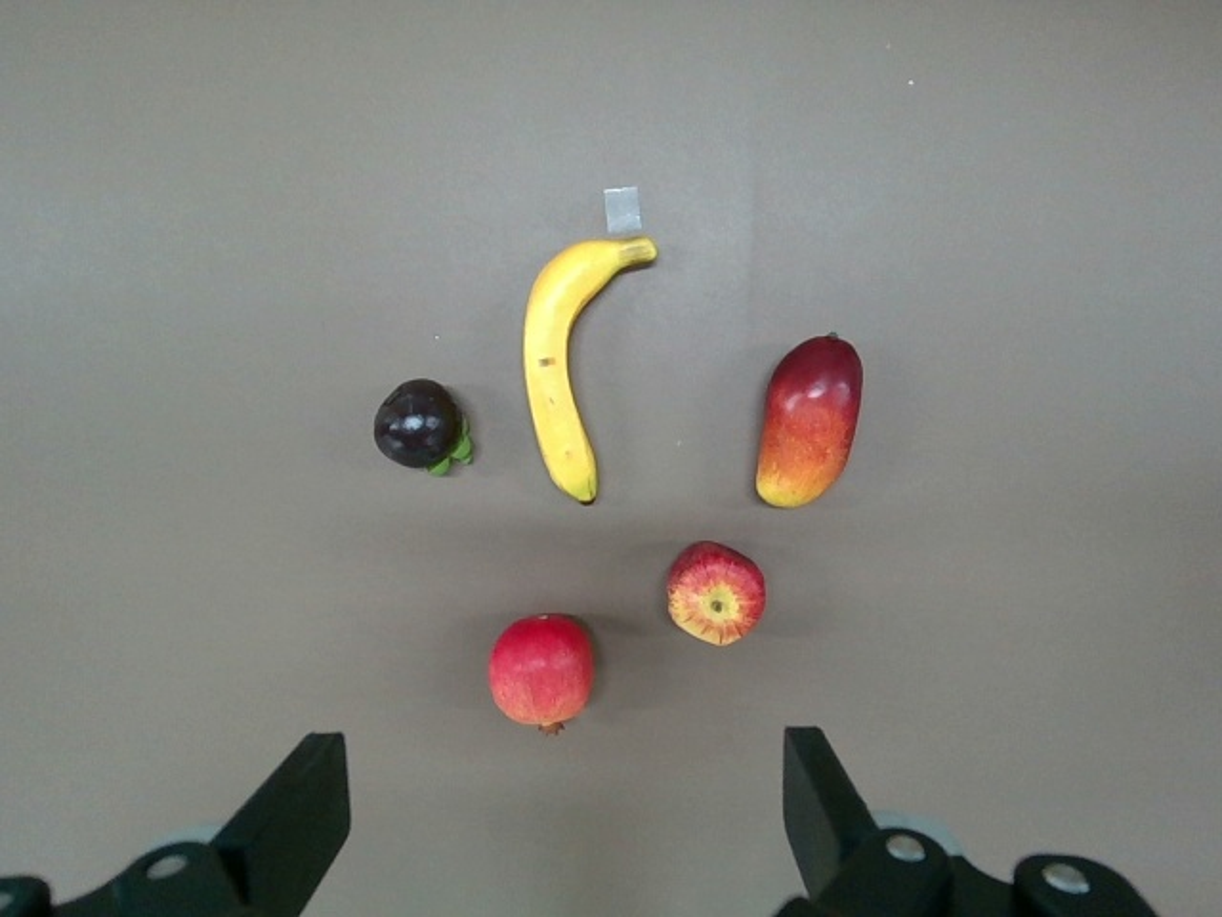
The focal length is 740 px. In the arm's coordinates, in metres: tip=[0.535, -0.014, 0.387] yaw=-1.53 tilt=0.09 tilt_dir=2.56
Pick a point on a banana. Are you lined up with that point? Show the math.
Banana: at (583, 268)
Going straight down, the gripper lands at: (630, 465)
Error right in the image ≈ -0.028 m
Error up in the image ≈ 0.141 m
Image right, in the arm's axes = (cos(yaw), sin(yaw)) = (cos(-1.53), sin(-1.53)) = (0.041, -0.999)
Image up, in the arm's axes = (-sin(yaw), cos(yaw)) = (0.999, 0.041)
Move = error right · image right + error up · image up = -0.028 · (0.041, -0.999) + 0.141 · (0.999, 0.041) = (0.140, 0.034) m
New position = tip + move = (0.535, -0.014) + (0.140, 0.034) = (0.675, 0.020) m
Length of the move = √(0.140² + 0.034²) = 0.144 m
Lined up (within 0.02 m)? 0.144 ≥ 0.02, so no
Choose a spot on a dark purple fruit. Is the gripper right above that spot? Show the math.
Dark purple fruit: at (417, 425)
Going straight down, the gripper lands at: (630, 465)
Error right in the image ≈ -0.143 m
Error up in the image ≈ 0.039 m
Image right, in the arm's axes = (cos(yaw), sin(yaw)) = (cos(-1.53), sin(-1.53)) = (0.041, -0.999)
Image up, in the arm's axes = (-sin(yaw), cos(yaw)) = (0.999, 0.041)
Move = error right · image right + error up · image up = -0.143 · (0.041, -0.999) + 0.039 · (0.999, 0.041) = (0.033, 0.144) m
New position = tip + move = (0.535, -0.014) + (0.033, 0.144) = (0.568, 0.130) m
Length of the move = √(0.033² + 0.144²) = 0.148 m
Lined up (within 0.02 m)? 0.148 ≥ 0.02, so no
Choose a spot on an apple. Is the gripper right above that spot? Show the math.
Apple: at (715, 583)
Going straight down, the gripper lands at: (630, 465)
Error right in the image ≈ 0.059 m
Error up in the image ≈ -0.073 m
Image right, in the arm's axes = (cos(yaw), sin(yaw)) = (cos(-1.53), sin(-1.53)) = (0.041, -0.999)
Image up, in the arm's axes = (-sin(yaw), cos(yaw)) = (0.999, 0.041)
Move = error right · image right + error up · image up = 0.059 · (0.041, -0.999) + (-0.073) · (0.999, 0.041) = (-0.071, -0.062) m
New position = tip + move = (0.535, -0.014) + (-0.071, -0.062) = (0.464, -0.076) m
Length of the move = √((-0.071)² + (-0.062)²) = 0.094 m
Lined up (within 0.02 m)? 0.094 ≥ 0.02, so no
